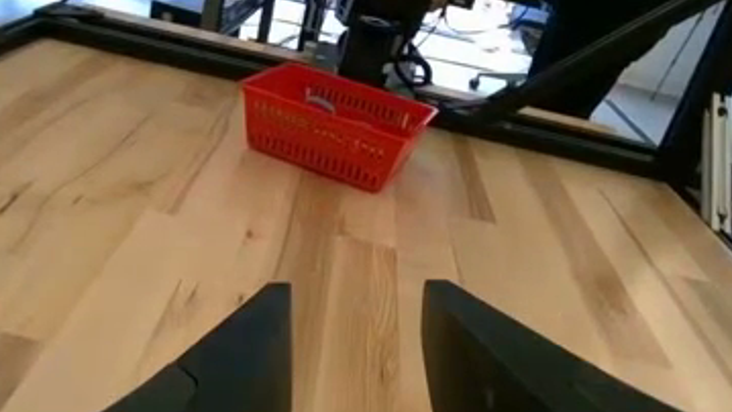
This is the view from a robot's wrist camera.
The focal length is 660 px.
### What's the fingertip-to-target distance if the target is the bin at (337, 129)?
42.9 cm.

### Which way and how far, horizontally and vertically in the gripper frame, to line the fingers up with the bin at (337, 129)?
1.5 cm to the right, 7.5 cm down.

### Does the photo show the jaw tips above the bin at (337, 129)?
No.

